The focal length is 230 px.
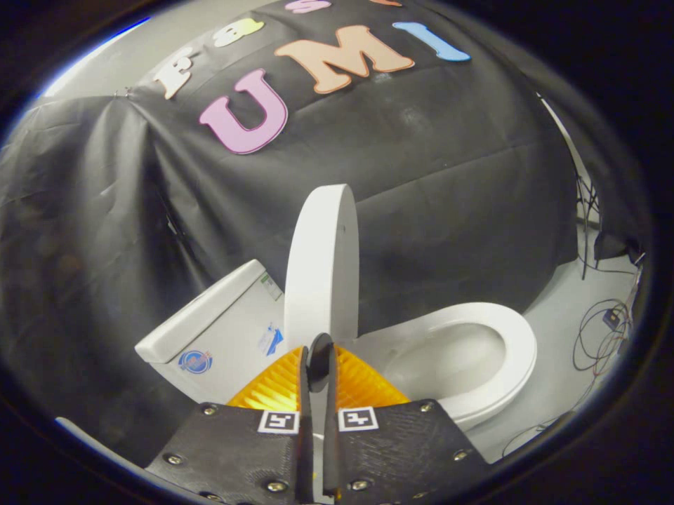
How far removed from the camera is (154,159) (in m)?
0.64

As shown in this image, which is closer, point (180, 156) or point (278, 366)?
point (278, 366)

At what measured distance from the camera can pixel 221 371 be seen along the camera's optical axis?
274mm

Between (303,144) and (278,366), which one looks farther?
(303,144)

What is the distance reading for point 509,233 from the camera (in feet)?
1.91

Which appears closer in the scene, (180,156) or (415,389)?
(415,389)

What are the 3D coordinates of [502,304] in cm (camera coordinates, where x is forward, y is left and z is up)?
(66.4, -61.2, -20.8)

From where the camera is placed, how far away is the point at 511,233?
0.58 m

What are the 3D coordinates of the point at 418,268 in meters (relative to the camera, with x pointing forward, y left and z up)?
(0.703, -0.260, -0.056)

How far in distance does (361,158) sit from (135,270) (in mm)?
768

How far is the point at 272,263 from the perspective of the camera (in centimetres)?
81.1

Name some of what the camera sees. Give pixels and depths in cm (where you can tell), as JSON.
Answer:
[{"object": "open seat", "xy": [512, 351]}, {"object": "tank", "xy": [214, 330], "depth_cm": 30.6}, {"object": "white toilet lid", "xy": [321, 266]}, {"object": "pale floor", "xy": [554, 393]}, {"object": "bowl", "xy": [453, 361], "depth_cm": 40.0}, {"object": "dark box", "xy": [611, 245]}]

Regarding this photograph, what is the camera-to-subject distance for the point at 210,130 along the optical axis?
661 millimetres

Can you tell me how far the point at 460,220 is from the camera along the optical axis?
2.011ft

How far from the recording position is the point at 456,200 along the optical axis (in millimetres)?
594

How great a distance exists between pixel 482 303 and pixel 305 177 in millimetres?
621

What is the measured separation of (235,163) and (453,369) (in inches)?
36.99

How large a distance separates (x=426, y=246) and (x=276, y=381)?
65.9 cm
